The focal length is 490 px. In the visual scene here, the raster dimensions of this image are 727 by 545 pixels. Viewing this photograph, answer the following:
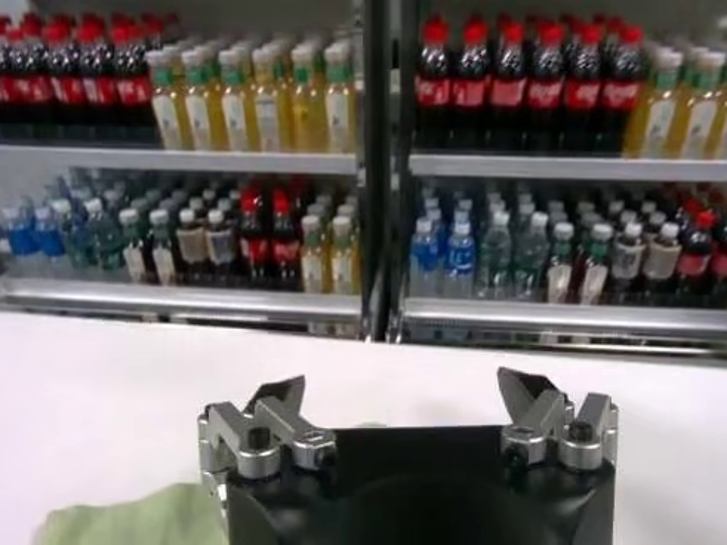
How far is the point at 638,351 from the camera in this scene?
3.451ft

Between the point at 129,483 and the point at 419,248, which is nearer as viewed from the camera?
the point at 129,483

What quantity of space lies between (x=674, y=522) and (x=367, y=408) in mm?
164

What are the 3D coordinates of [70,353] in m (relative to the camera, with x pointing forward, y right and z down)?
(0.345, -0.200, 0.055)

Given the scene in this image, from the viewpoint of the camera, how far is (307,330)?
46.44 inches

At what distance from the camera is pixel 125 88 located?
103.9 cm

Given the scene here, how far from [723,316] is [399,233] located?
2.398 feet

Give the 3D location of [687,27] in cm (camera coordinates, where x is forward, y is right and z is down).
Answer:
(110.0, 75.6, -57.1)

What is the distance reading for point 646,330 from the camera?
102.5 cm

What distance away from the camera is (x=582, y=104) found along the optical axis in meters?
0.92

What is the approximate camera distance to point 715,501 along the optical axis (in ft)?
0.74

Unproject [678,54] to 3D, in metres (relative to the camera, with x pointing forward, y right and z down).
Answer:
(0.872, 0.583, -0.403)

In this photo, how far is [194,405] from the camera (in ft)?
0.98

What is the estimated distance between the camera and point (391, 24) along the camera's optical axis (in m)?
0.82

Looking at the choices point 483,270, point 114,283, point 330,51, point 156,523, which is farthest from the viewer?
point 114,283

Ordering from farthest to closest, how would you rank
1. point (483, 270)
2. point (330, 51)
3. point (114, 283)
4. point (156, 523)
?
1. point (114, 283)
2. point (483, 270)
3. point (330, 51)
4. point (156, 523)

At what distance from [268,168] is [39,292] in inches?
26.84

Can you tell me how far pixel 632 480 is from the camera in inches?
9.41

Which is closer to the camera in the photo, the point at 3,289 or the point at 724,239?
the point at 724,239

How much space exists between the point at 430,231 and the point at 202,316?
57.4 cm

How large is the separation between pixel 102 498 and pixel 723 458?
0.32m

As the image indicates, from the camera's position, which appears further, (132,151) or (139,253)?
(139,253)

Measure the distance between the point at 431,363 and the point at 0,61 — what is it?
118.3 cm
